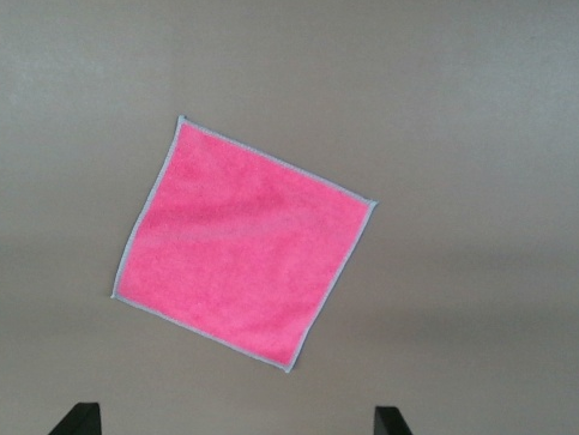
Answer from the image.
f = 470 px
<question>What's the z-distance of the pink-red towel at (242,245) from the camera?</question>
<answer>That's 54 cm.</answer>
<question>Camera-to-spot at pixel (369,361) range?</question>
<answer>Depth: 57 cm.</answer>
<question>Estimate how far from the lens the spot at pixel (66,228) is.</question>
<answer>Maybe 54 cm.</answer>
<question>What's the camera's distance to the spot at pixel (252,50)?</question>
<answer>Looks like 51 cm.</answer>
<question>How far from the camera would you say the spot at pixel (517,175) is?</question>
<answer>About 54 cm from the camera.</answer>
